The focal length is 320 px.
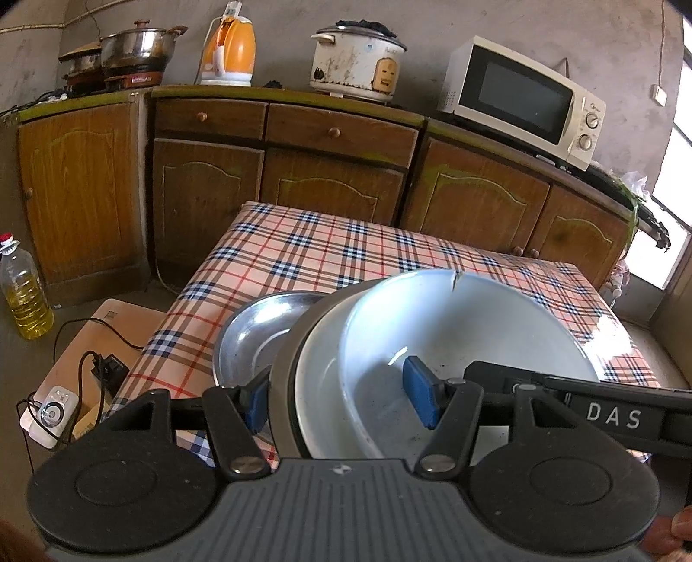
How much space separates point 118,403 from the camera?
233 mm

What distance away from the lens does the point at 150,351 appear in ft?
0.960

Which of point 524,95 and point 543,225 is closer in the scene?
point 524,95

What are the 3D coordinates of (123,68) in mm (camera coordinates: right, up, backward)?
(-702, 721, -649)

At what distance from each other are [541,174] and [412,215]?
37.5cm

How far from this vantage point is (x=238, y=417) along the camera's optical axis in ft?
0.252

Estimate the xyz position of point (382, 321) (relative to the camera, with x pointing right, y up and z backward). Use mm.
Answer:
(17, -12, -149)

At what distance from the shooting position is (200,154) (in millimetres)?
759

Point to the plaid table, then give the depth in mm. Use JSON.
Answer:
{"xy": [302, 255], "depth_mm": 515}

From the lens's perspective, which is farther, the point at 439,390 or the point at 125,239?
the point at 125,239

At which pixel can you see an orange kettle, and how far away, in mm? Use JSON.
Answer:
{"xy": [227, 52], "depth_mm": 665}

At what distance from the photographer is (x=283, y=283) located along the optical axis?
0.446m

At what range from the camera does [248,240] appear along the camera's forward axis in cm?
51.2

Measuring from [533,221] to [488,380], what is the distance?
819 mm

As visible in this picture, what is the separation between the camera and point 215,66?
0.677 metres

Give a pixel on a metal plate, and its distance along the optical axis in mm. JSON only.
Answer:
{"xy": [283, 376], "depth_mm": 112}

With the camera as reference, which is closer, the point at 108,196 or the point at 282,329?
the point at 282,329

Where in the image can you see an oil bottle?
[24, 298]

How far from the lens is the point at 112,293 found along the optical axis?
0.908m

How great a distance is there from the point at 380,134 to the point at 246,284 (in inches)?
19.51

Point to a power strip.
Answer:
[52,415]

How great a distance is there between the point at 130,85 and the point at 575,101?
52.14 inches

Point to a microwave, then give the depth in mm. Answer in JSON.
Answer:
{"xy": [519, 100], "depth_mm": 651}
